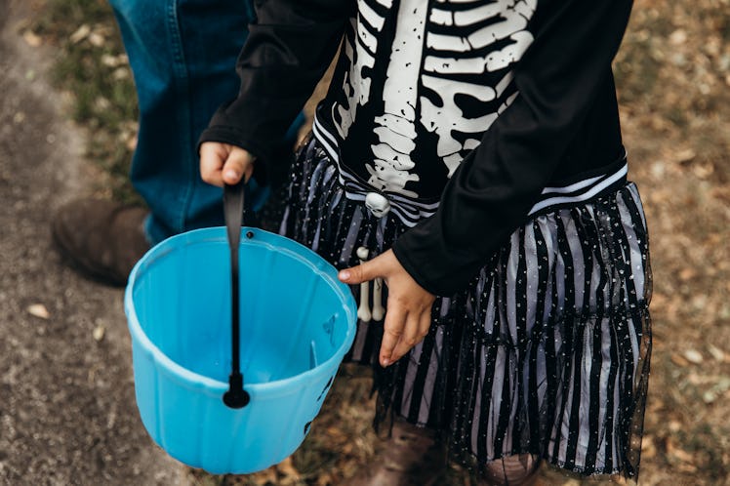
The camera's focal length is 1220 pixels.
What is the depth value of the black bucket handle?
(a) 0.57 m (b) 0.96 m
b

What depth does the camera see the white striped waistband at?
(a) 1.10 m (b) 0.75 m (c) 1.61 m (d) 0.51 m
a

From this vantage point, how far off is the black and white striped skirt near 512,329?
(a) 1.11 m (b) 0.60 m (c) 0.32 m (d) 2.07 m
a

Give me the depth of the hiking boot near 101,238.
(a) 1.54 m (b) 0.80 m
a

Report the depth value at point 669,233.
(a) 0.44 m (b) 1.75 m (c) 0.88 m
b

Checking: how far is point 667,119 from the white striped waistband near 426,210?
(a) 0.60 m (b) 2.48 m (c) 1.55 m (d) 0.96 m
d

